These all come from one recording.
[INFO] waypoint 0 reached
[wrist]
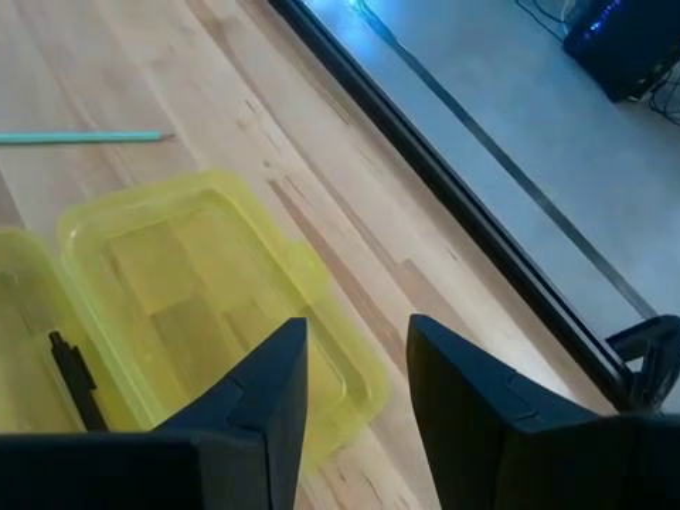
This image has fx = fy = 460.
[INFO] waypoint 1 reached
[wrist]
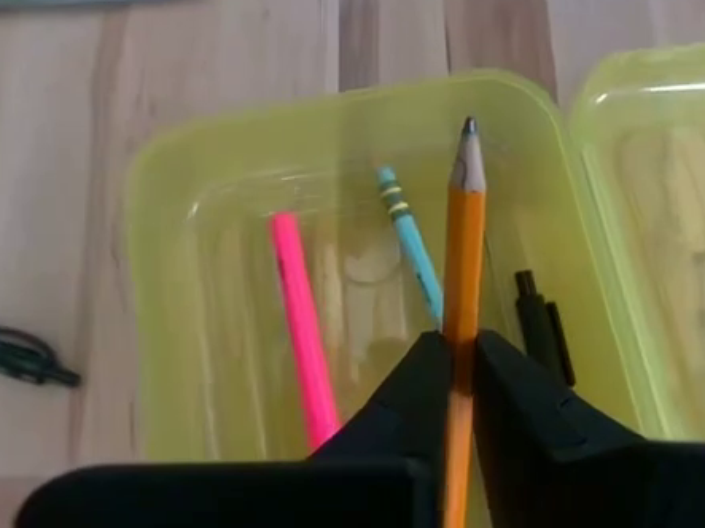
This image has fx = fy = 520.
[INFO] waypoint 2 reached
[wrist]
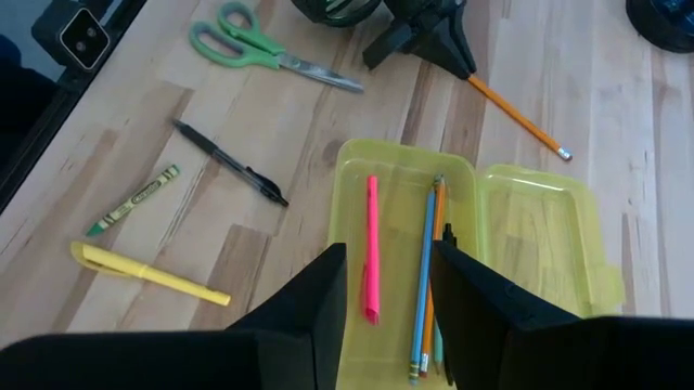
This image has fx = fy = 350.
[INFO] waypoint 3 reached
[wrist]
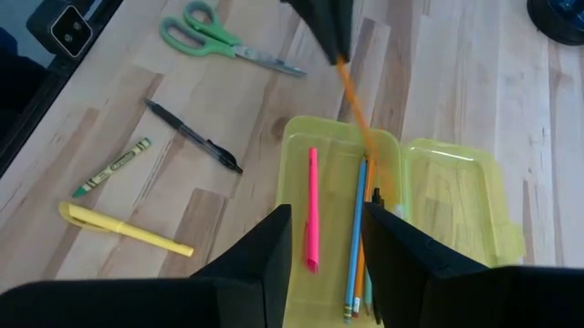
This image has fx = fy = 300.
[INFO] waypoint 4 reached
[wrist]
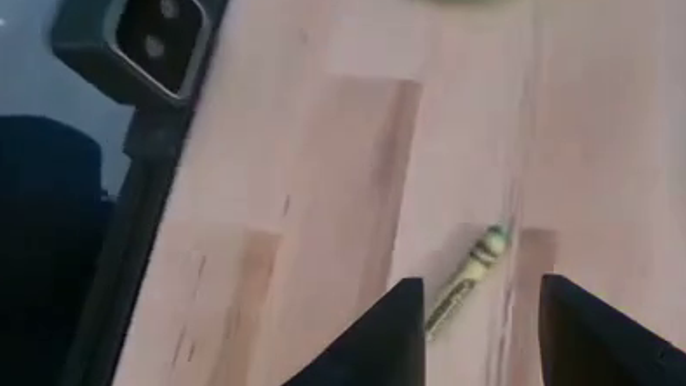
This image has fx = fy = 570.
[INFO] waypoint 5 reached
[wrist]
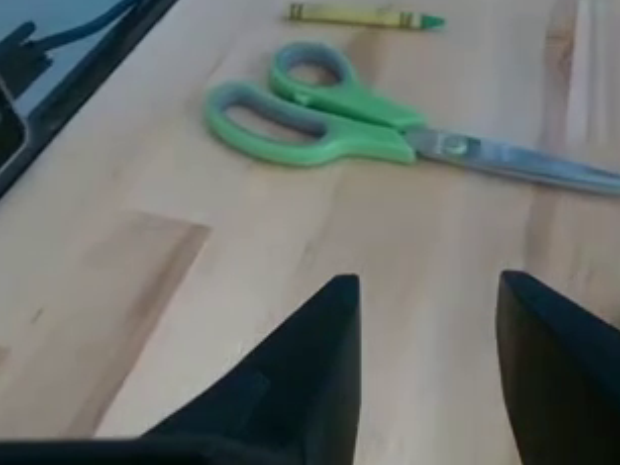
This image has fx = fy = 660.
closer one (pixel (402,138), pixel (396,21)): Pixel (402,138).
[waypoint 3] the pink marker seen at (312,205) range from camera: 0.321 metres.
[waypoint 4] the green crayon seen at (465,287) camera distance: 0.188 metres.
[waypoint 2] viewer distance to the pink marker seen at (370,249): 0.320 metres.
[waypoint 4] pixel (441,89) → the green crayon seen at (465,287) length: 0.079 metres.
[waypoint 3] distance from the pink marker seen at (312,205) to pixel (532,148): 0.333 metres.
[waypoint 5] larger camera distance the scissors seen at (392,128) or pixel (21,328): The scissors seen at (392,128).
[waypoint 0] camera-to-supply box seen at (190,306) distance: 0.304 metres.
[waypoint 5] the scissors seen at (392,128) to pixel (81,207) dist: 0.135 metres.
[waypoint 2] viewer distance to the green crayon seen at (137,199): 0.311 metres.
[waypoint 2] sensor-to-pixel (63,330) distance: 0.274 metres.
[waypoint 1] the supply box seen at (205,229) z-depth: 0.197 metres.
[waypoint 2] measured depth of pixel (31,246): 0.290 metres.
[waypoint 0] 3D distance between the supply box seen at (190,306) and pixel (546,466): 0.282 metres.
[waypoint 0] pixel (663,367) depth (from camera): 0.352 metres.
